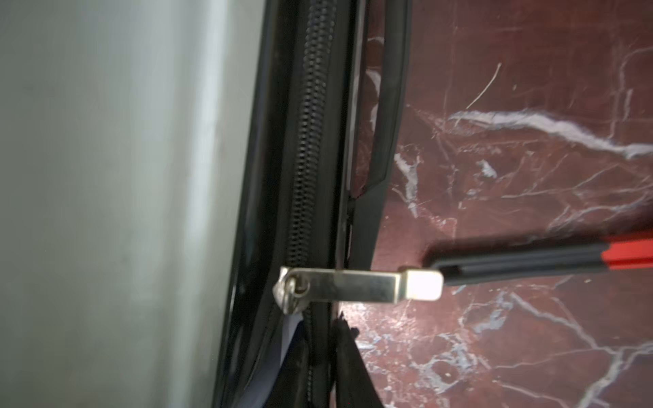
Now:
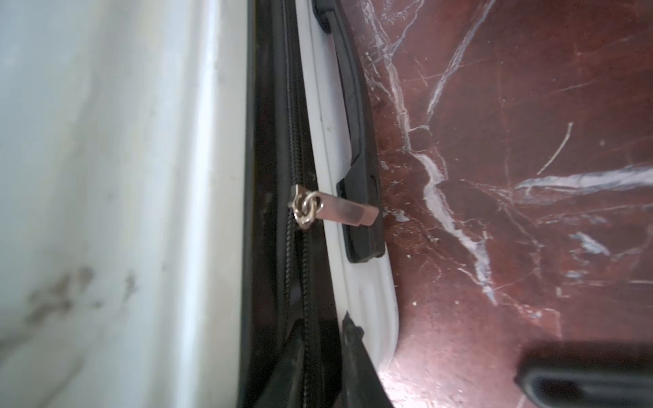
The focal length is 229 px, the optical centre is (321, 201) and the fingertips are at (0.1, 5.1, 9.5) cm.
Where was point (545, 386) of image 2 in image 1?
[442, 270]
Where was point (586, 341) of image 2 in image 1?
[468, 238]
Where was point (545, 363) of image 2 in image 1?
[442, 256]
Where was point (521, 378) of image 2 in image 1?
[427, 267]
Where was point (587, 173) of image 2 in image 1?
[499, 112]
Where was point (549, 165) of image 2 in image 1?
[476, 101]
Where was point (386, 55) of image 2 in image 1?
out of view
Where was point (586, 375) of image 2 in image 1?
[466, 260]
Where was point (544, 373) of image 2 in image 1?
[443, 262]
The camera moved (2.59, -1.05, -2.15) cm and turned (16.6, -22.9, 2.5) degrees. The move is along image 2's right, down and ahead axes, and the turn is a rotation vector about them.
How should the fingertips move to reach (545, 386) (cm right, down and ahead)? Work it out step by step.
Same point in image 1: (442, 270)
Lens distortion: small
Corrected for the turn = (442, 270) rotated by (-16.6, 22.9, -2.5) degrees = (657, 396)
Disparity in x = 657 - 545 = 112 px
Pixels from centre = 657 - 321 = 336 px
Depth = (focal length * move right - pixels from centre * move ahead) / disparity = (229 * 2.59 - 336 * (-2.15)) / 112 = (593.11 - (-722.4)) / 112 = 1315.51 / 112 = 11.7 cm
Right of the camera ≈ 11.5 cm
Down from the camera ≈ 8.8 cm
From the fingertips = (right, down, depth) - fingertips = (11.5, 8.8, 11.7) - (0.1, 5.1, 9.5) = (11.4, 3.7, 2.2) cm
Between the fingers? no
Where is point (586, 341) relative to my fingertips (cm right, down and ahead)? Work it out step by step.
Same point in image 1: (468, 238)
Lens distortion: small
Corrected for the turn = (468, 238) rotated by (-16.6, 22.9, -2.5) degrees = (699, 341)
Disparity in x = 699 - 586 = 113 px
Pixels from centre = 699 - 321 = 378 px
Depth = (focal length * move right - pixels from centre * move ahead) / disparity = (229 * 2.59 - 378 * (-2.15)) / 113 = (593.11 - (-812.7)) / 113 = 1405.81 / 113 = 12.4 cm
Right of the camera ≈ 14.4 cm
Down from the camera ≈ 7.1 cm
From the fingertips = (right, down, depth) - fingertips = (14.4, 7.1, 12.4) - (0.1, 5.1, 9.5) = (14.3, 2.0, 2.9) cm
Between the fingers? no
